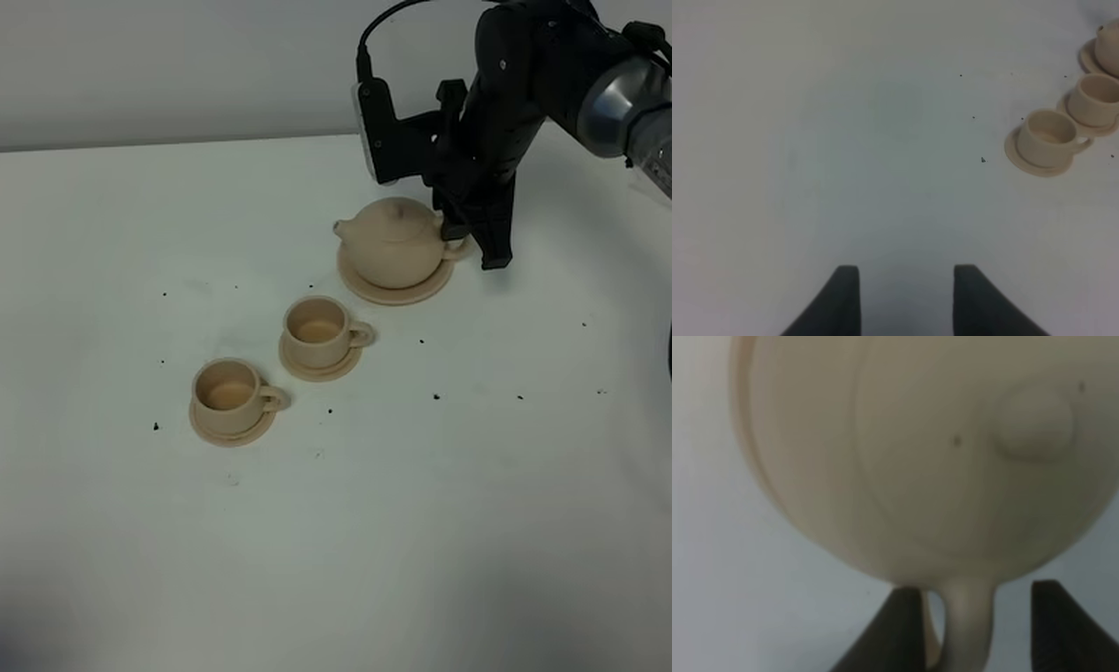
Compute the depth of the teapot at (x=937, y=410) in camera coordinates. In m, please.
0.117
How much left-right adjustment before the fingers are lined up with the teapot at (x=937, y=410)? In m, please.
left by 0.006
